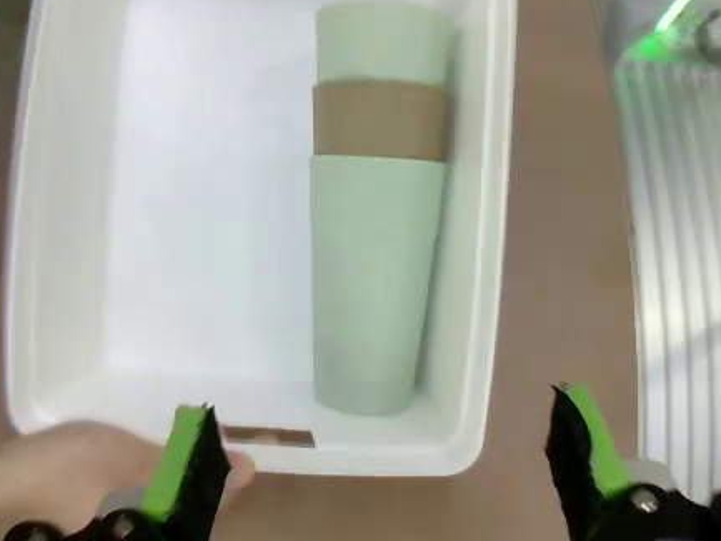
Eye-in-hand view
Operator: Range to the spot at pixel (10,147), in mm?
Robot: 515mm or so.
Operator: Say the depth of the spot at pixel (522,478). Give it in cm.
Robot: Looks like 44cm.
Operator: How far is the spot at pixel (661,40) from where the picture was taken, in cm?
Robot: 70cm or so.
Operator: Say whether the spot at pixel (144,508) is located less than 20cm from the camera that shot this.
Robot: yes
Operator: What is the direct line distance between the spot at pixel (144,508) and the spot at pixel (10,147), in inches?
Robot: I get 21in.
